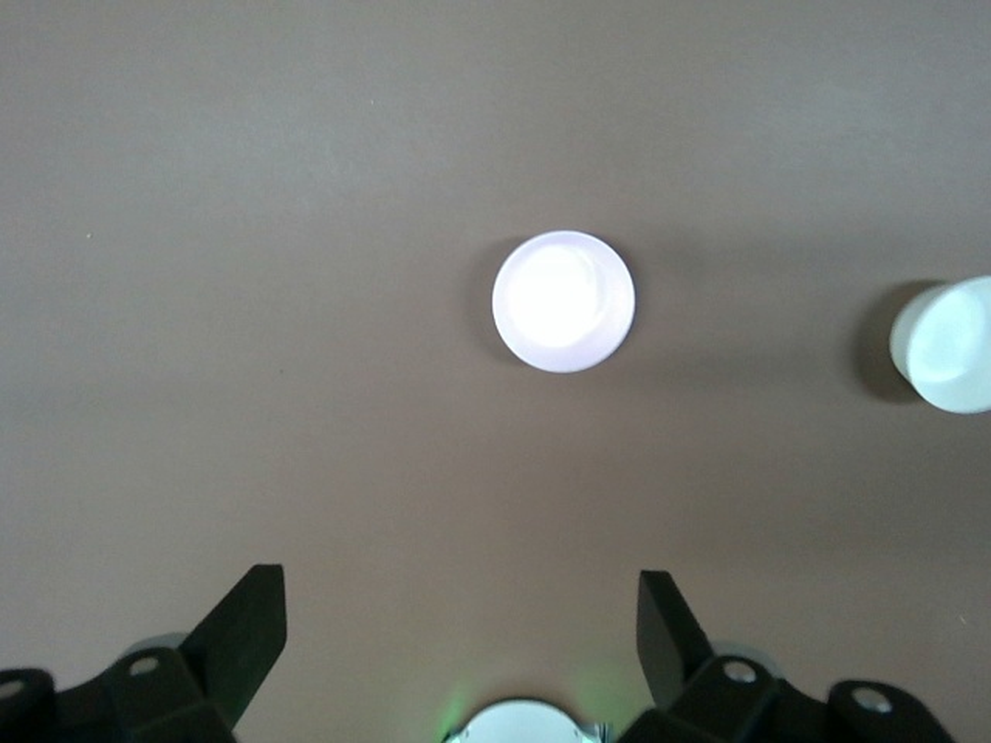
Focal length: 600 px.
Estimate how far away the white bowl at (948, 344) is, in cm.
53.6
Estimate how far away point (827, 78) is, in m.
0.491
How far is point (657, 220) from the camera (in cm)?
52.7
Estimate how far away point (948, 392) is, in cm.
53.2
